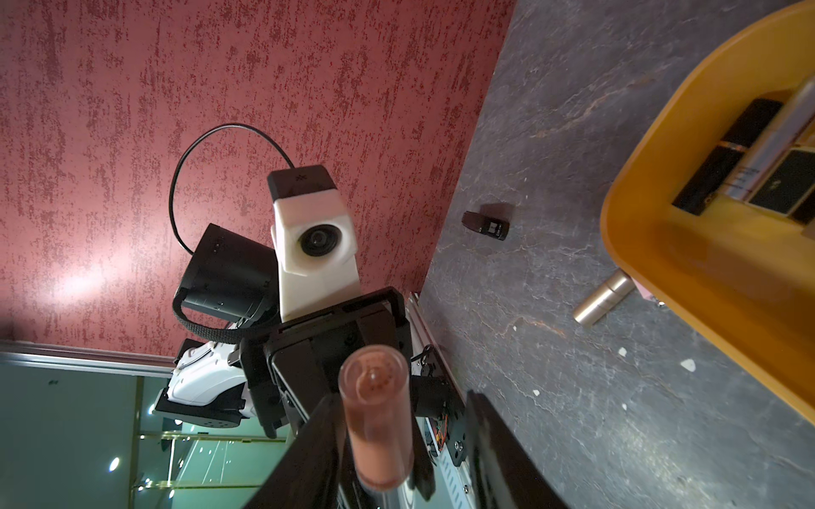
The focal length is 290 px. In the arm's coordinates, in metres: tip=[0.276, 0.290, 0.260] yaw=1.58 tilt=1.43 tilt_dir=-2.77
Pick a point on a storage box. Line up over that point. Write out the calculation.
Storage box: pixel (652, 229)
Where the gripper would land: (403, 411)
Offset right in the image: about 0.014 m
Offset up in the image: about 0.151 m
Image right, in the arm's axes = (cos(yaw), sin(yaw)) = (cos(1.58), sin(1.58)) = (-0.009, 1.000)
Image up, in the arm's axes = (-sin(yaw), cos(yaw)) = (-1.000, -0.009)
Move = offset right * image right + offset up * image up = 0.014 * (-0.009, 1.000) + 0.151 * (-1.000, -0.009) = (-0.151, 0.013) m
Goal = tip + move = (0.276, 0.290) + (-0.151, 0.013) = (0.125, 0.303) m
Length of the move = sqrt((-0.151)^2 + 0.013^2) = 0.152 m
Already lined up (within 0.02 m)? 0.152 >= 0.02, so no
